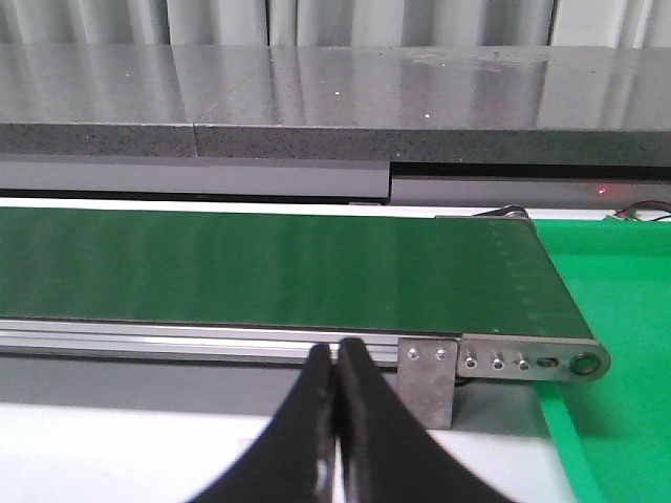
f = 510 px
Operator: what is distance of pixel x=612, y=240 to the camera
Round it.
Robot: 0.49 m
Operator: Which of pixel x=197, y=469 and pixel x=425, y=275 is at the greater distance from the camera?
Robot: pixel x=425, y=275
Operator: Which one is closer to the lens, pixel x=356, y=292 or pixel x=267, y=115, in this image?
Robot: pixel x=356, y=292
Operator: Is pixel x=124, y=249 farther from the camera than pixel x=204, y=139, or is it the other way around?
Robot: pixel x=204, y=139
